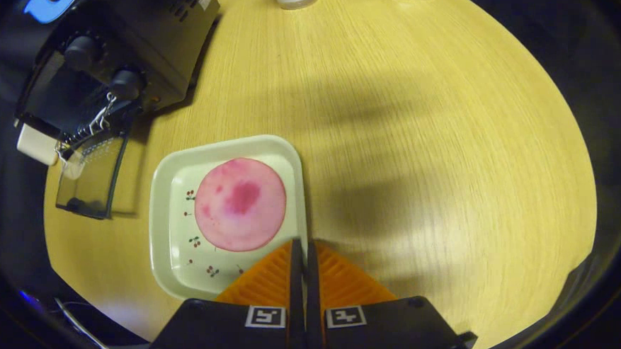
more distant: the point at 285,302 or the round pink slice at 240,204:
the round pink slice at 240,204
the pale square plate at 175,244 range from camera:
190 mm
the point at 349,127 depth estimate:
189 mm
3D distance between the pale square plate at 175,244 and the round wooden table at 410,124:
249 mm
